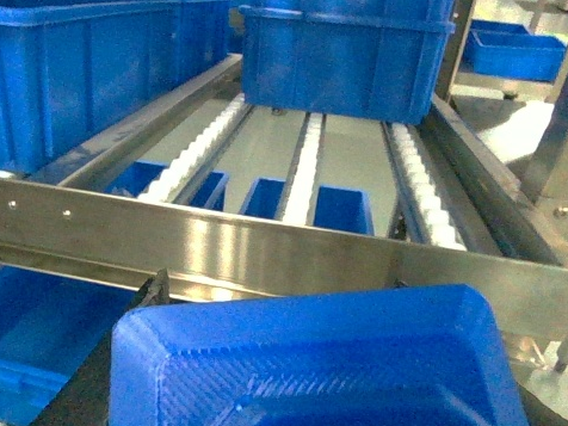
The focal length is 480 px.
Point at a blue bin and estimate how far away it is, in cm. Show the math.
Pixel: (394, 378)
Opposite edges: (111, 376), (511, 376)
Size in pixels = 511 − 111 = 400 px
True size ≈ 5.7 cm
Distance = focal length × true size / size in pixels = 480 × 5.7 / 400 = 6.8 cm
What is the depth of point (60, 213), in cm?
44.8
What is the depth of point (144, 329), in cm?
7.2
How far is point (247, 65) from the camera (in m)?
0.859
